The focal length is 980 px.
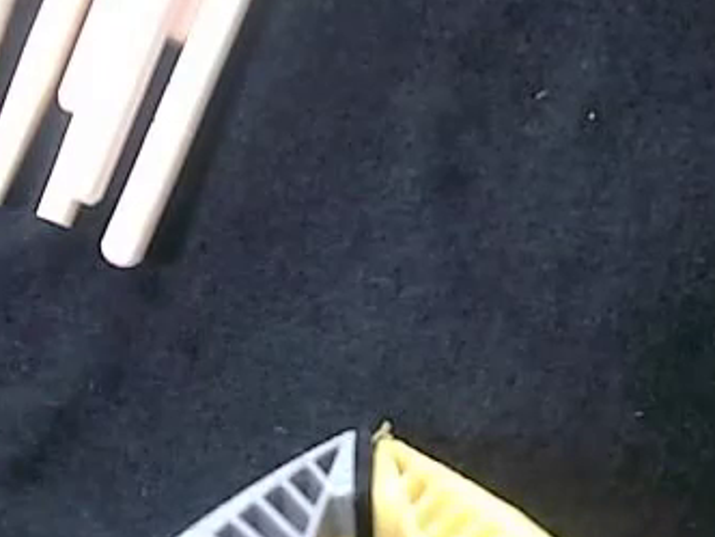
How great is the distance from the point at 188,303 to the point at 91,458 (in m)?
0.03

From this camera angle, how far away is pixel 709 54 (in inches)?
5.71

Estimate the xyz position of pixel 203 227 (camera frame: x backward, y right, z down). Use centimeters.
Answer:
(-16.1, -2.5, -0.7)

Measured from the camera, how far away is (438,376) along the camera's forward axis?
0.15 metres

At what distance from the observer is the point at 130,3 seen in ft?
0.53

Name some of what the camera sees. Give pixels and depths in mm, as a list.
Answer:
- chopsticks (74, 1): 166 mm

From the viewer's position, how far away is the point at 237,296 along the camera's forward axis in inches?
6.23

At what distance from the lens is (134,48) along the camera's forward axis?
16.2 cm

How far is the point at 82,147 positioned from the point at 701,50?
0.10m

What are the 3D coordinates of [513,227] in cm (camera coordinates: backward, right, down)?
(-14.7, 2.4, -0.6)

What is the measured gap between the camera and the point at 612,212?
5.71 inches

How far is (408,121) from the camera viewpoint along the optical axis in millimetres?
152

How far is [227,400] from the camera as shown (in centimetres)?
15.7

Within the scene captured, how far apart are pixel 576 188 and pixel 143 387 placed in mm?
76

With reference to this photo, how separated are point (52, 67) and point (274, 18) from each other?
3.9cm
